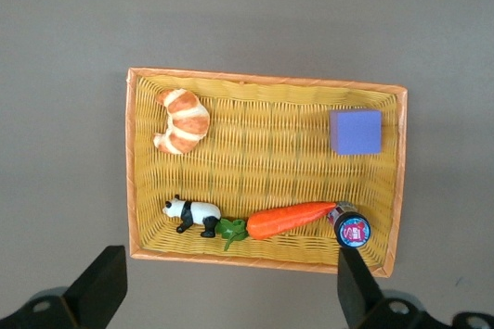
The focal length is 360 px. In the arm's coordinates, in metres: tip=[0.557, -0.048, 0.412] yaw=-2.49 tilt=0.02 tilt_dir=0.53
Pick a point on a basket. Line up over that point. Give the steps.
Basket: pixel (265, 156)
Going straight down, the gripper lands at: (253, 149)
Offset right in the image ~ 0.018 m
Offset up in the image ~ -0.011 m
Image right, in the arm's axes = (cos(yaw), sin(yaw)) = (cos(-2.49), sin(-2.49)) = (-0.795, -0.606)
Image up, in the arm's axes = (-sin(yaw), cos(yaw)) = (0.606, -0.795)
Move = offset right * image right + offset up * image up = 0.018 * (-0.795, -0.606) + (-0.011) * (0.606, -0.795) = (-0.021, -0.002) m
Target = tip + move = (0.557, -0.048) + (-0.021, -0.002) = (0.536, -0.050) m
Distance to move = sqrt((-0.021)**2 + (-0.002)**2) = 0.021 m
Lined up before moving (within 0.02 m)? 0.021 >= 0.02, so no
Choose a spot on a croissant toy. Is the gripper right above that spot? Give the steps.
Croissant toy: pixel (188, 119)
Going straight down, the gripper lands at: (253, 149)
Offset right in the image ~ -0.091 m
Offset up in the image ~ 0.053 m
Image right, in the arm's axes = (cos(yaw), sin(yaw)) = (cos(-2.49), sin(-2.49)) = (-0.795, -0.606)
Image up, in the arm's axes = (-sin(yaw), cos(yaw)) = (0.606, -0.795)
Move = offset right * image right + offset up * image up = -0.091 * (-0.795, -0.606) + 0.053 * (0.606, -0.795) = (0.104, 0.013) m
Target = tip + move = (0.557, -0.048) + (0.104, 0.013) = (0.661, -0.035) m
Distance to move = sqrt(0.104**2 + 0.013**2) = 0.105 m
Lined up (within 0.02 m)? 0.105 >= 0.02, so no
